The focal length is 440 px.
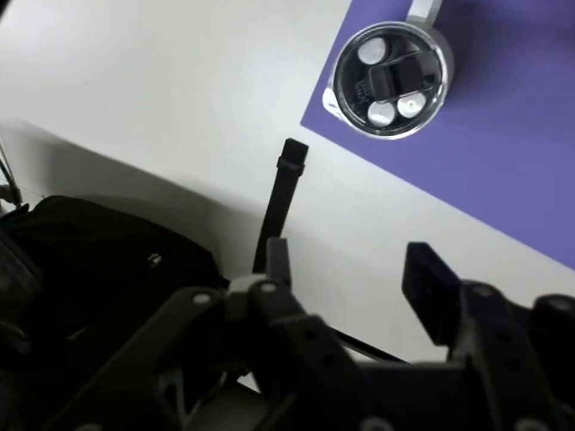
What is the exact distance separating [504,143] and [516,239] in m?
0.096

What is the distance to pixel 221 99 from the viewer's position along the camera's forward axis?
0.503 metres

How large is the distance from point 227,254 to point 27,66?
1.244 ft

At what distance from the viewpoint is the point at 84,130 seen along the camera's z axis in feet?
1.961

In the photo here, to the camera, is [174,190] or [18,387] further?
[174,190]

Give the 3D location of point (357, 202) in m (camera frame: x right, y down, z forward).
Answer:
(0.076, -0.014, 0.488)

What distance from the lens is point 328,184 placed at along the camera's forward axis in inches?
19.41

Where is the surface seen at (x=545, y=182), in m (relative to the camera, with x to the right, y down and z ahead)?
(0.235, -0.030, 0.411)

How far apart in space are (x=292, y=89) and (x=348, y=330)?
0.302 metres

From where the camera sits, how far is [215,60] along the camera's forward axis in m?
0.487

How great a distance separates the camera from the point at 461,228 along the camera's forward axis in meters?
0.456

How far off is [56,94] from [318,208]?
1.301 ft

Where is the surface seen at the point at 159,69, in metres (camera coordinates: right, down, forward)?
(-0.152, -0.174, 0.517)

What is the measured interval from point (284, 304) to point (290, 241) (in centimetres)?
42.4

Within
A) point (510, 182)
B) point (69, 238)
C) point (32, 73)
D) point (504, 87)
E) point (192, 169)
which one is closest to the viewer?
point (504, 87)

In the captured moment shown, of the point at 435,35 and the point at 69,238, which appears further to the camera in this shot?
the point at 69,238

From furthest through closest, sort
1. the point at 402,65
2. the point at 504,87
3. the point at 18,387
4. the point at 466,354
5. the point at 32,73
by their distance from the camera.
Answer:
the point at 32,73 → the point at 504,87 → the point at 18,387 → the point at 402,65 → the point at 466,354

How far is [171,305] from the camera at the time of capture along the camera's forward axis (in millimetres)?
114

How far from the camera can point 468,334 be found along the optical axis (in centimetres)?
10.4

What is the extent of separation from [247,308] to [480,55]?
0.365m

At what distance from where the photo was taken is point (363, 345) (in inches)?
22.12

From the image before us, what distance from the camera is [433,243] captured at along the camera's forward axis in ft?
1.555

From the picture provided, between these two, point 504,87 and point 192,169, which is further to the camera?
point 192,169
